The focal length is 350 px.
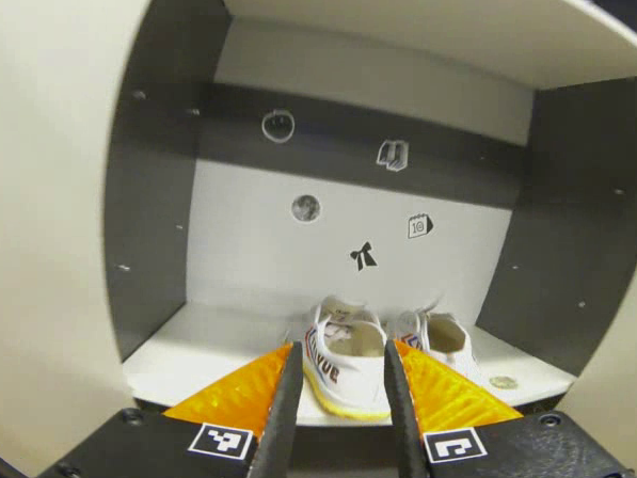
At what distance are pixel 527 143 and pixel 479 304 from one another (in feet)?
1.093

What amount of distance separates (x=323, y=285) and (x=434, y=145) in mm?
287

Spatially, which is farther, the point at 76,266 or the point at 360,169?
the point at 360,169

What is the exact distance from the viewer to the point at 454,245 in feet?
1.664

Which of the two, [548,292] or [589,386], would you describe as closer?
[589,386]

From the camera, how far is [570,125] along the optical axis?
0.363 meters

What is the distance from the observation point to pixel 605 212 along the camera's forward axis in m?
0.305

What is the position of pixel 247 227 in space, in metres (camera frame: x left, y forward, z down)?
(0.100, 0.467, -0.016)

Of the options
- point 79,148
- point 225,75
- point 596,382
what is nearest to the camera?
point 79,148

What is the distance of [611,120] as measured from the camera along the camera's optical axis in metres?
0.281

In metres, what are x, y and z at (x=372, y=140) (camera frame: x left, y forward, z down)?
(-0.073, 0.443, -0.152)

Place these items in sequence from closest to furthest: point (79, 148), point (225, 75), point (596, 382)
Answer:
point (79, 148)
point (596, 382)
point (225, 75)

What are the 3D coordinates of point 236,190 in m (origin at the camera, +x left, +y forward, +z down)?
(0.112, 0.449, -0.072)

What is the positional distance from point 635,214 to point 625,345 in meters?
0.170

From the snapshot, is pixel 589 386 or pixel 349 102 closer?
pixel 589 386

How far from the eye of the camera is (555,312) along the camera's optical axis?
1.221 feet

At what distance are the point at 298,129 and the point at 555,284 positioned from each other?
0.431 metres

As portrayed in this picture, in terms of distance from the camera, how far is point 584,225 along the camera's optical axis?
0.343 metres

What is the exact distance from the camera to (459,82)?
41.6 cm

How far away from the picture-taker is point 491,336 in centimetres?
49.6

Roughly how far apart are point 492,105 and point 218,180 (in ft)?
1.397

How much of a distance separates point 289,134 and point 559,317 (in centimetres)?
46.1

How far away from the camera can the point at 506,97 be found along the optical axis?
42.9 cm
